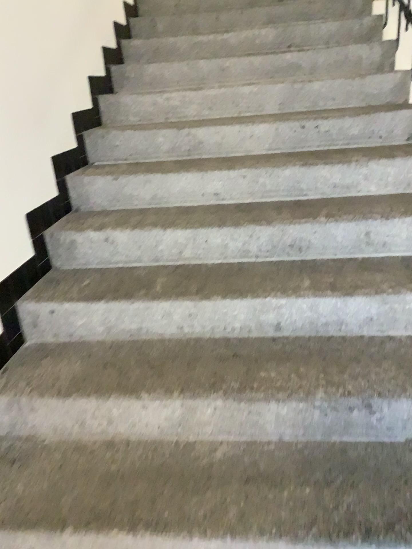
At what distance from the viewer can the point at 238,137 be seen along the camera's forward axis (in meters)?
2.16

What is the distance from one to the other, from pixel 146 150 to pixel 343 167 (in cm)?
92

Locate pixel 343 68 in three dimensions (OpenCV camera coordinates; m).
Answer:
(0.75, -1.09, 2.48)

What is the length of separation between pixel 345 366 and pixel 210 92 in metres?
1.72

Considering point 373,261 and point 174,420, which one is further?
point 373,261

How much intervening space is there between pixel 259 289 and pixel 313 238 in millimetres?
323

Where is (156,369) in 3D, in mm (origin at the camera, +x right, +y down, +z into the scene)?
(-144, 299, 1361)

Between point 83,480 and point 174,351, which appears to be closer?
point 83,480

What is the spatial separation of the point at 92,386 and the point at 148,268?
52 cm

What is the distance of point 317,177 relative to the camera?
6.23ft

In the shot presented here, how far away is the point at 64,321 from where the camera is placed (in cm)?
156

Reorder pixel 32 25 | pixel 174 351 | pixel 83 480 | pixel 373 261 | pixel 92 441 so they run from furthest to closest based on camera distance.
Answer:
pixel 32 25
pixel 373 261
pixel 174 351
pixel 92 441
pixel 83 480

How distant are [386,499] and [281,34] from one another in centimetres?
267

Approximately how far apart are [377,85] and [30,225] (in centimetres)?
181

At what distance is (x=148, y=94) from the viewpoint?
2.47 m

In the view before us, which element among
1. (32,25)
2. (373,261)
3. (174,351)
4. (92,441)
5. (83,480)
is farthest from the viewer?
(32,25)

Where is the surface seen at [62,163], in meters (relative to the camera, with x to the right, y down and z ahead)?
(-0.61, -0.45, 1.95)

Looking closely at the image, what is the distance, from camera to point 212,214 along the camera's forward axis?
1791mm

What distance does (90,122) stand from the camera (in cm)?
225

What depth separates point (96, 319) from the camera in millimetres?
1546

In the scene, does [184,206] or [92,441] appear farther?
[184,206]

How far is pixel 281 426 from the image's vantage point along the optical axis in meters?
1.28

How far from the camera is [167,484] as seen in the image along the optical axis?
1152 millimetres
